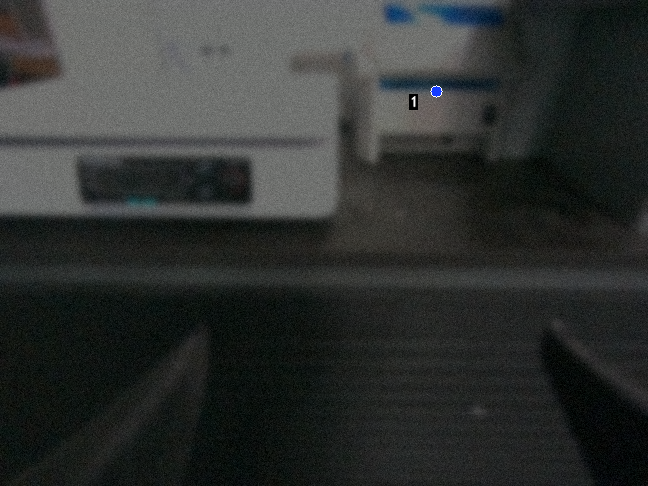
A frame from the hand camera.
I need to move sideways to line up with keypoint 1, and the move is 10.0 cm to the right.
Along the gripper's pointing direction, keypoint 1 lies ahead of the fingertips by 39.5 cm.
